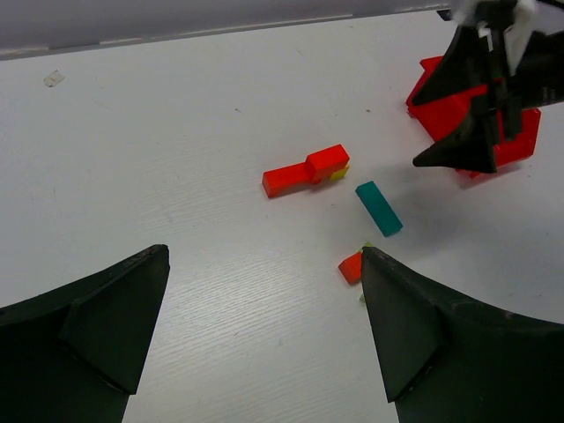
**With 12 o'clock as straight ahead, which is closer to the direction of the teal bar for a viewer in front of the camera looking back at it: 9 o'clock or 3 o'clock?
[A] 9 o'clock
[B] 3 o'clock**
A

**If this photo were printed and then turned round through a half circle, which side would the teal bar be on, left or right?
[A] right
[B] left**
B

